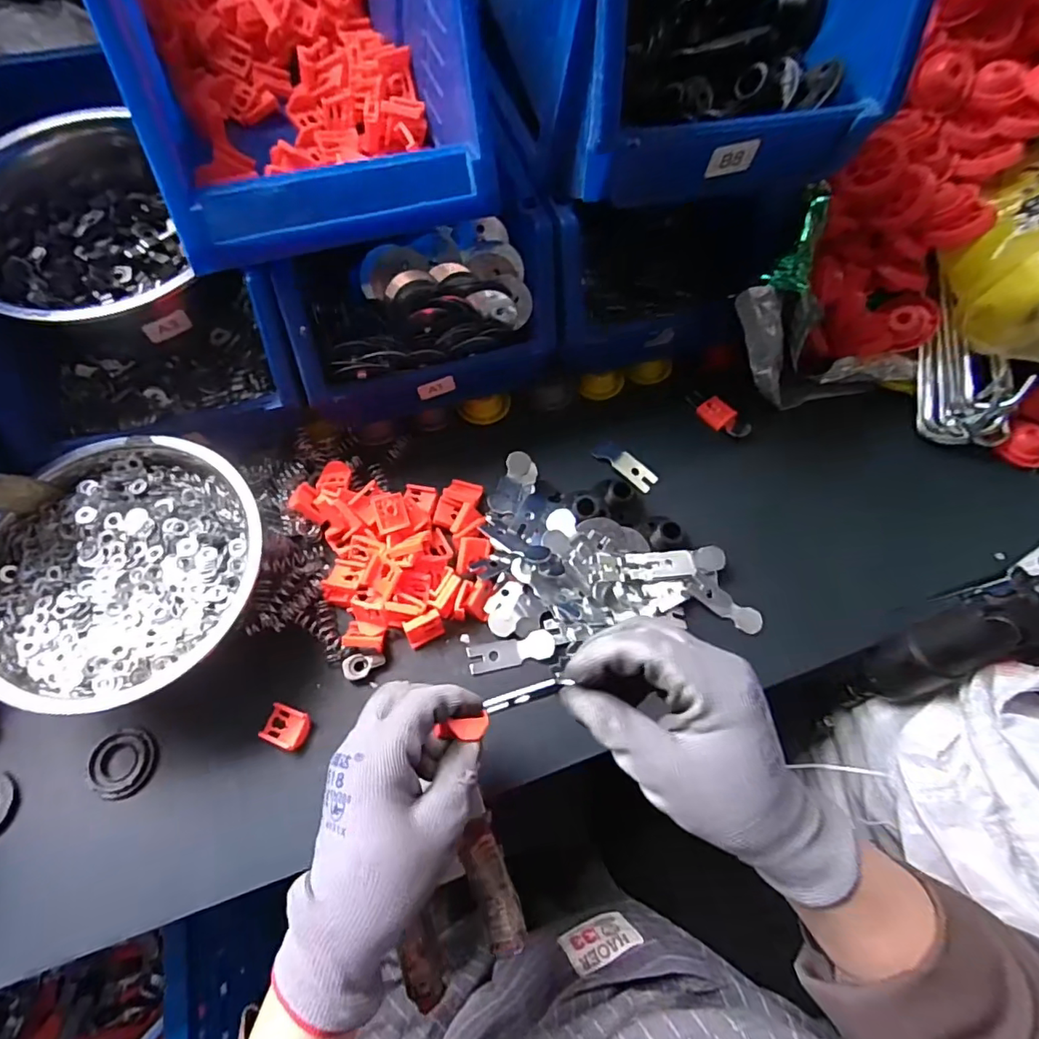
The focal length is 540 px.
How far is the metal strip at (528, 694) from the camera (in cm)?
27.6
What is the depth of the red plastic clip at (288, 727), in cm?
37.4
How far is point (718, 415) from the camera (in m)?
0.485
